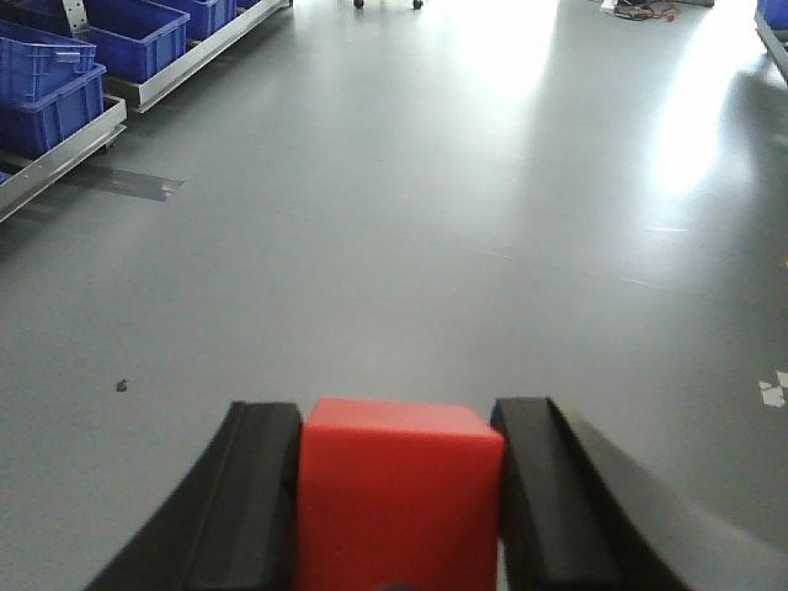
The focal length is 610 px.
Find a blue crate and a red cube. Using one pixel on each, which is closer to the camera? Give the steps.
Blue crate: pixel (33, 128), depth ≈ 169.5 cm
Red cube: pixel (400, 477), depth ≈ 10.0 cm
Depths: 10.0 < 169.5
Closer to the camera: red cube
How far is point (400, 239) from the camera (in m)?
1.885
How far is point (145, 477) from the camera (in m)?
1.234
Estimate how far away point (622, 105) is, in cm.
270.3
